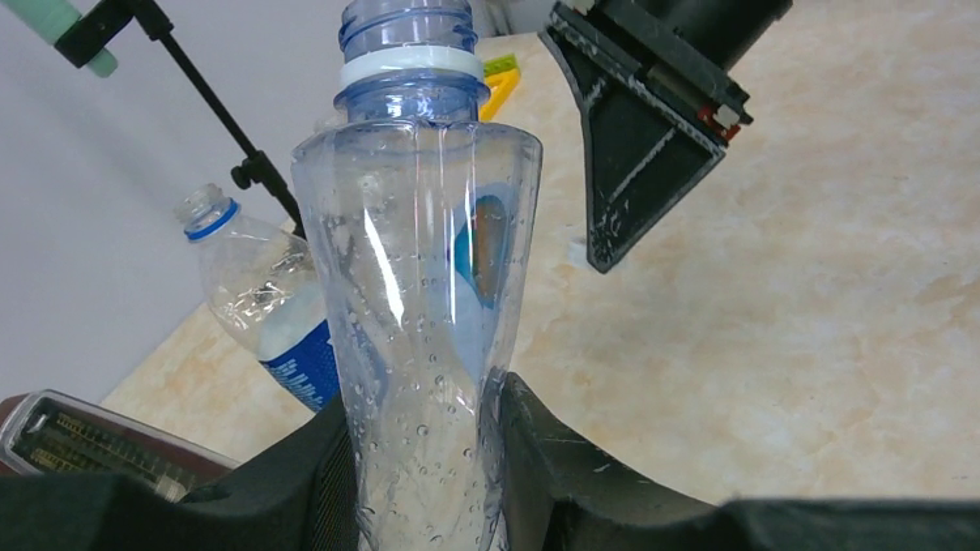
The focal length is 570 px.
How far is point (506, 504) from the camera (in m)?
0.12
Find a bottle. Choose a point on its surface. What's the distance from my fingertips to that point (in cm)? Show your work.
Where the fingertips would meet: pixel (435, 387), depth ≈ 14.9 cm
Bottle: pixel (261, 290), depth ≈ 29.9 cm
Forward = object depth − fingertip depth = 29.9 − 14.9 = 15.0 cm
Right of the fingertips ≈ -9.2 cm
Down from the fingertips ≈ -3.2 cm
Total distance = √(forward² + right² + down²) = √(15.0² + (-9.2)² + (-3.2)²) = 17.9 cm
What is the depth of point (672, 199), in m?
0.27
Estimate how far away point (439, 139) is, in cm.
10.0
